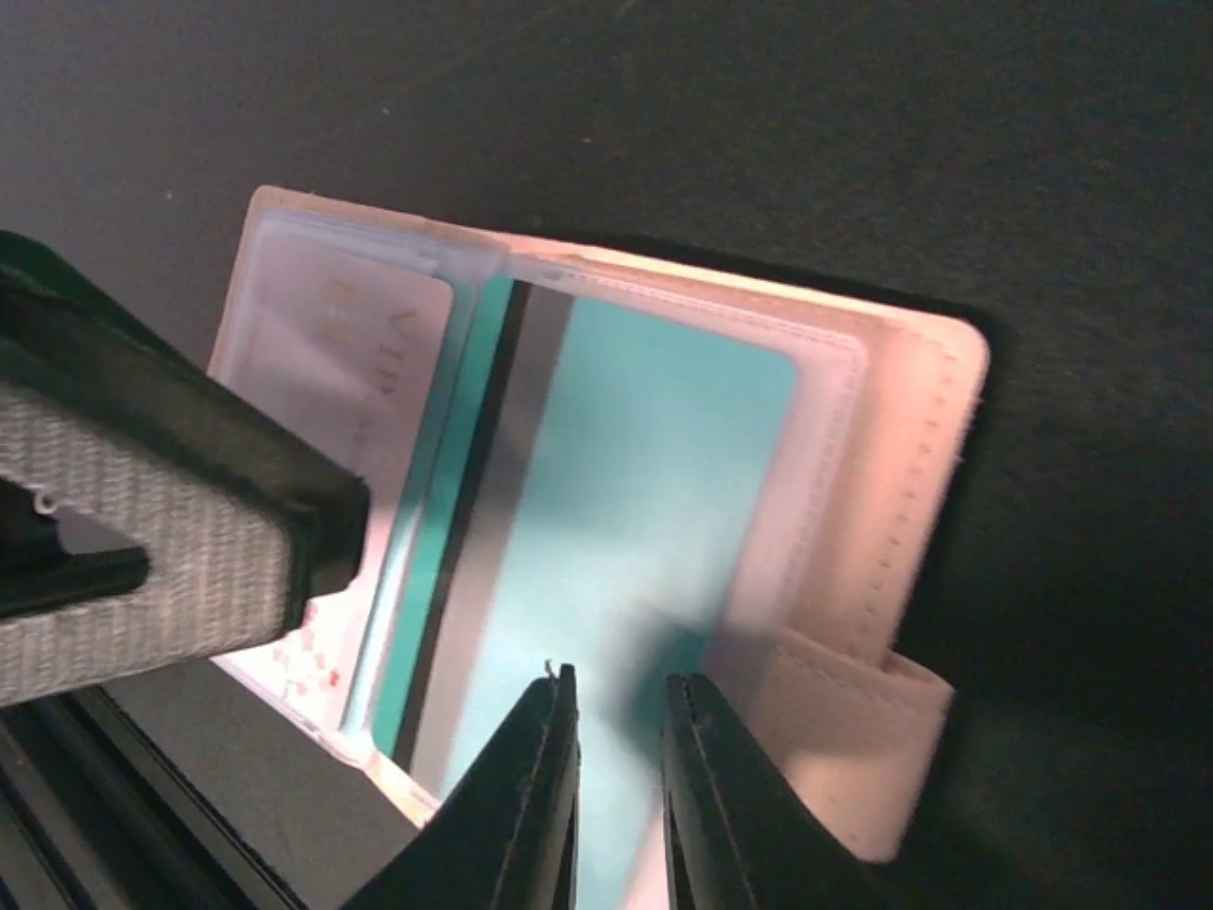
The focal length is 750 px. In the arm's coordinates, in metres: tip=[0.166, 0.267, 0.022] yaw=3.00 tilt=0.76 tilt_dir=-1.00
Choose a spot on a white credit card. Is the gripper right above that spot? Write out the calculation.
White credit card: pixel (334, 330)
Going straight down, the gripper lands at: (651, 702)
Error right in the image ≈ -0.066 m
Error up in the image ≈ 0.061 m
Image right, in the arm's axes = (cos(yaw), sin(yaw)) = (cos(3.00), sin(3.00)) = (-0.990, 0.141)
Image up, in the arm's axes = (-sin(yaw), cos(yaw)) = (-0.141, -0.990)
Move = error right * image right + error up * image up = -0.066 * (-0.990, 0.141) + 0.061 * (-0.141, -0.990) = (0.057, -0.070) m
Goal = tip + move = (0.166, 0.267) + (0.057, -0.070) = (0.223, 0.197) m
Distance to move = sqrt(0.057^2 + (-0.070)^2) = 0.090 m
Lined up (within 0.02 m)? 0.090 >= 0.02, so no
